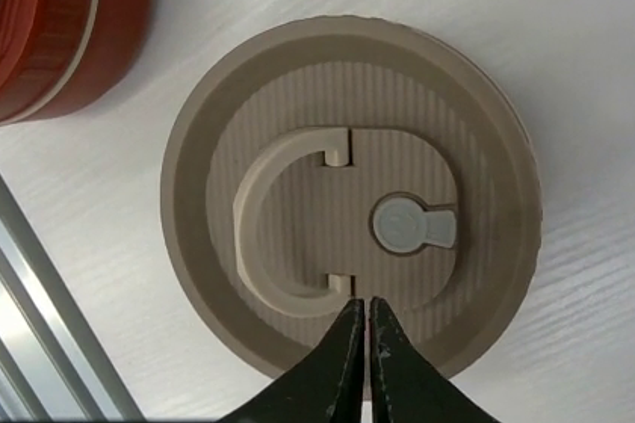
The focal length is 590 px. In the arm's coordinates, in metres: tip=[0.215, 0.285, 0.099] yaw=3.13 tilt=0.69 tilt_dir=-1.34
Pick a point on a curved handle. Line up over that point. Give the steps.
Curved handle: pixel (297, 301)
Where the gripper would land: (382, 279)
Gap right in the picture: about -0.026 m
Gap up in the picture: about -0.008 m
Picture right, in the arm's axes = (cos(yaw), sin(yaw)) = (cos(3.13), sin(3.13)) = (-1.000, 0.012)
Picture up, in the arm's axes = (-sin(yaw), cos(yaw)) = (-0.012, -1.000)
Move = gap right * picture right + gap up * picture up = -0.026 * (-1.000, 0.012) + (-0.008) * (-0.012, -1.000) = (0.026, 0.008) m
Goal = tip + move = (0.215, 0.285) + (0.026, 0.008) = (0.241, 0.293) m
Length of the move = sqrt(0.026^2 + 0.008^2) = 0.027 m
Lined up to begin with (within 0.02 m)? 0.027 >= 0.02, so no
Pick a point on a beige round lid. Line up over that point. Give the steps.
Beige round lid: pixel (346, 160)
Where the gripper would land: (382, 279)
Gap right in the picture: about -0.010 m
Gap up in the picture: about 0.034 m
Picture right, in the arm's axes = (cos(yaw), sin(yaw)) = (cos(3.13), sin(3.13)) = (-1.000, 0.012)
Picture up, in the arm's axes = (-sin(yaw), cos(yaw)) = (-0.012, -1.000)
Move = gap right * picture right + gap up * picture up = -0.010 * (-1.000, 0.012) + 0.034 * (-0.012, -1.000) = (0.010, -0.034) m
Goal = tip + move = (0.215, 0.285) + (0.010, -0.034) = (0.225, 0.251) m
Length of the move = sqrt(0.010^2 + (-0.034)^2) = 0.035 m
Lined up to begin with (within 0.02 m)? 0.035 >= 0.02, so no
